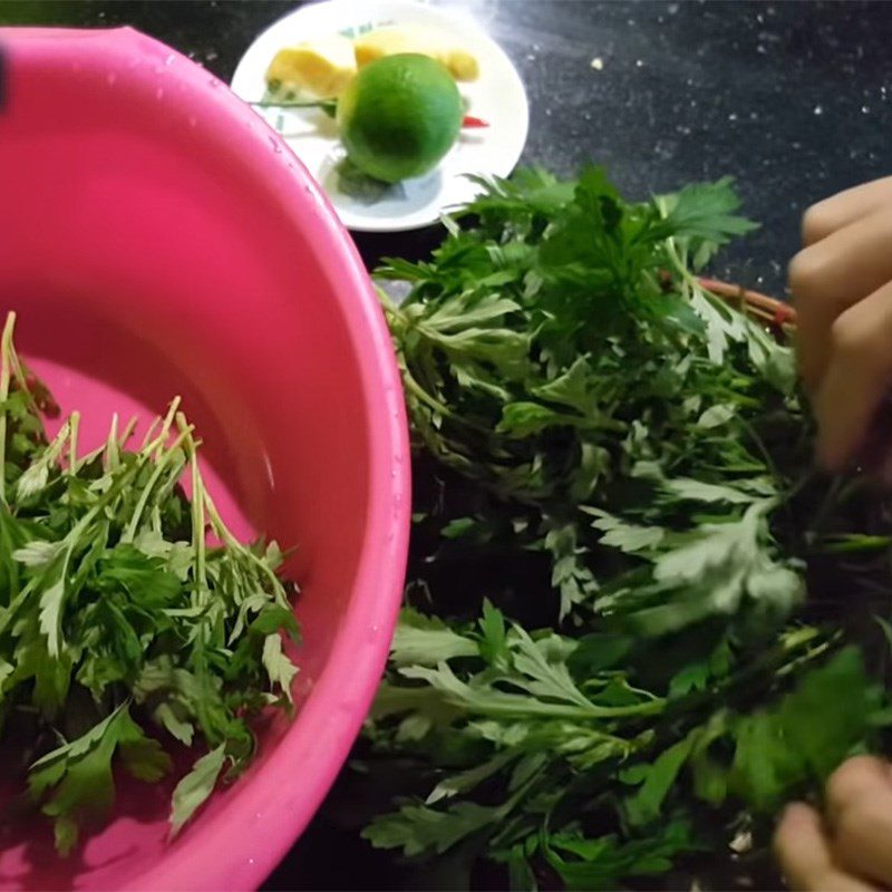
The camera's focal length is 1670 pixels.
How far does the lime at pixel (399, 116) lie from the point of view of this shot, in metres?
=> 0.657
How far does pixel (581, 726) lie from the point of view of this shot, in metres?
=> 0.519
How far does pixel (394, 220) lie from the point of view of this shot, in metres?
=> 0.680
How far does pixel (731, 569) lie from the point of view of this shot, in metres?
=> 0.515
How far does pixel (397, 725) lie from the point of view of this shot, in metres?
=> 0.539
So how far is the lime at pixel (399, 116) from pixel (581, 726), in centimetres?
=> 26.4
